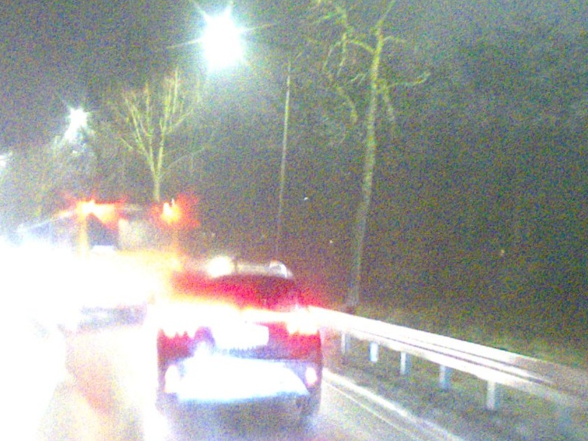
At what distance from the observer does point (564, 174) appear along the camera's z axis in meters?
46.9

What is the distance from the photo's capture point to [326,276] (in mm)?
11498

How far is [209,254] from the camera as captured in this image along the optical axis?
11.4 metres

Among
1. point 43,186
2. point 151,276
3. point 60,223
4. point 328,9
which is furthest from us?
point 43,186

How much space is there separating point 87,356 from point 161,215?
378 centimetres

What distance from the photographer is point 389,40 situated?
23.4 m

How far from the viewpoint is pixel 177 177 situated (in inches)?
1839

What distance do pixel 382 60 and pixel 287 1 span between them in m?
2.11

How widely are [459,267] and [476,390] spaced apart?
112ft

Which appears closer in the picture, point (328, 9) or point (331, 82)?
point (328, 9)

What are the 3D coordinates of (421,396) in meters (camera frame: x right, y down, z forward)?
(1.45, 1.91, 13.80)

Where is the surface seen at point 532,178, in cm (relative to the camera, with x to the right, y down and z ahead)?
(927, -155, 4758)

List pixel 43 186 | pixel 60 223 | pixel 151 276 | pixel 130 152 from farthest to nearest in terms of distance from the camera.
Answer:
pixel 43 186 → pixel 130 152 → pixel 60 223 → pixel 151 276

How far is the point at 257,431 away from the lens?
11.4 m

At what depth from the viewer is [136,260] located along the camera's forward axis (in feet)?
99.3

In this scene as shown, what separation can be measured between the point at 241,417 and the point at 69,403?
11.4 feet

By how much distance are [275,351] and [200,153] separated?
116 ft

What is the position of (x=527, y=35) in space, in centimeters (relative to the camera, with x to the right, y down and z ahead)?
(917, -693, 4834)

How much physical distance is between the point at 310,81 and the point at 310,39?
1359 millimetres

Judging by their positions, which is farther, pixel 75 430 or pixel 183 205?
pixel 183 205

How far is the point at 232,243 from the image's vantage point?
1146 centimetres

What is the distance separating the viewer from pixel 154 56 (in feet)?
153

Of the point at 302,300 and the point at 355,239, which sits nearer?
the point at 302,300
